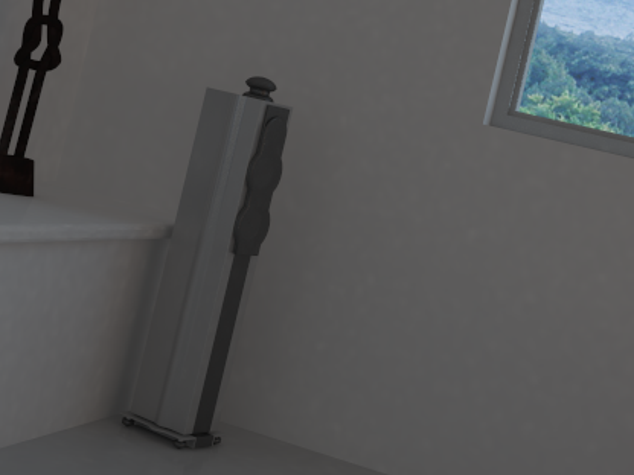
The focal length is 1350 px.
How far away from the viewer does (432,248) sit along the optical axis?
4.50m

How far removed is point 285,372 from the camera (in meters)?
4.67

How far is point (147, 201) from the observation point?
4844mm

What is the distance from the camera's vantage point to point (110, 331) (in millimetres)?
4333

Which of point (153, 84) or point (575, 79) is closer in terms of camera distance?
point (575, 79)

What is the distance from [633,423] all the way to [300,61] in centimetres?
163

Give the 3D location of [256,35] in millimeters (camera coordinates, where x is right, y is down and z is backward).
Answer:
(-211, -706, -4697)

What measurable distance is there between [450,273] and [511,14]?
0.88 m

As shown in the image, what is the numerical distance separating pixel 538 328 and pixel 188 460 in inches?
46.5

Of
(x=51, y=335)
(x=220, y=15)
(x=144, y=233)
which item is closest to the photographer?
(x=51, y=335)

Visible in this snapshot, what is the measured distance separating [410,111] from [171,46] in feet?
3.02

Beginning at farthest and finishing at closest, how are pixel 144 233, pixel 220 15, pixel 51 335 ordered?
1. pixel 220 15
2. pixel 144 233
3. pixel 51 335

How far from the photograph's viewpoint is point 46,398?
4058 millimetres

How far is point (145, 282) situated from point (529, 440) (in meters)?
1.34

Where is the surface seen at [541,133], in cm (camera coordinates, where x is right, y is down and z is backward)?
(75, -35, -447)

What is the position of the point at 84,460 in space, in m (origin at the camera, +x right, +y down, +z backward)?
(-0.66, 0.63, -3.95)

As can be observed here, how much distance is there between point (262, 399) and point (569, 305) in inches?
43.5

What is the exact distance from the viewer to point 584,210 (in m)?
4.32

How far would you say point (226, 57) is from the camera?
4.74 m

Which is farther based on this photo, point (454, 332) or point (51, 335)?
point (454, 332)

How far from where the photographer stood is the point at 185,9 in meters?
4.79

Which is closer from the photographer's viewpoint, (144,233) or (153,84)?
(144,233)

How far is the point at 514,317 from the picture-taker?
4.41 metres
